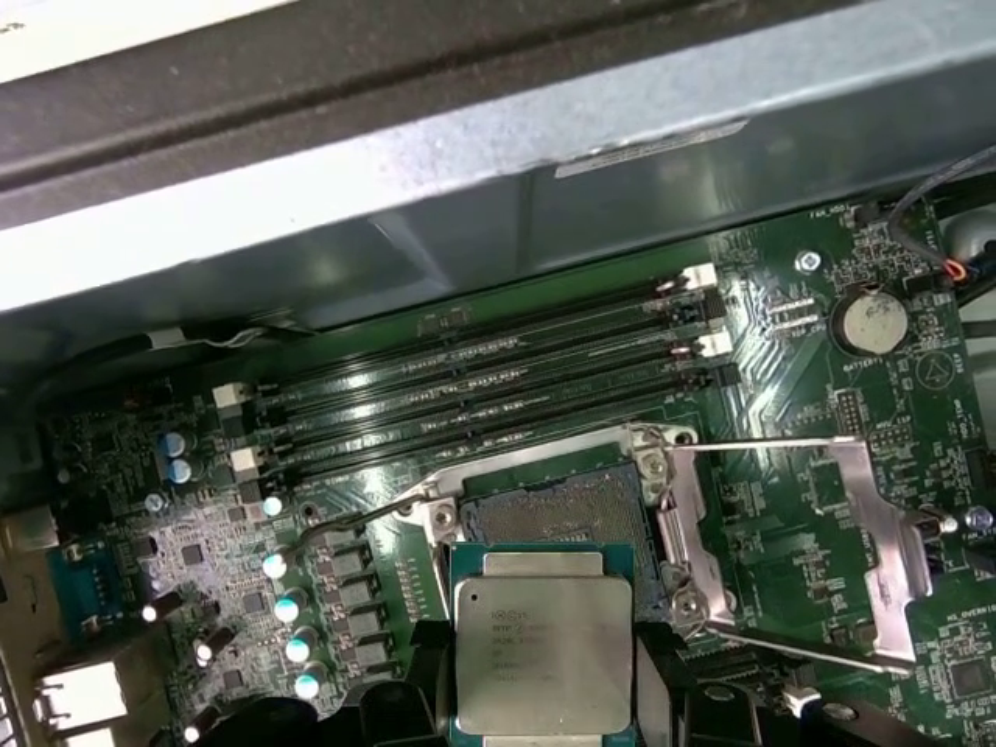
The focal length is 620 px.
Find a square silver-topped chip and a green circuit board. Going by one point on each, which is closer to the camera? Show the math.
Square silver-topped chip: pixel (545, 645), depth ≈ 14.6 cm
Green circuit board: pixel (361, 408), depth ≈ 20.4 cm
Comparison: 14.6 < 20.4
Closer: square silver-topped chip
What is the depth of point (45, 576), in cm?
19.4
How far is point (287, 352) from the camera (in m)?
0.20
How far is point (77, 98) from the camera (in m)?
0.05
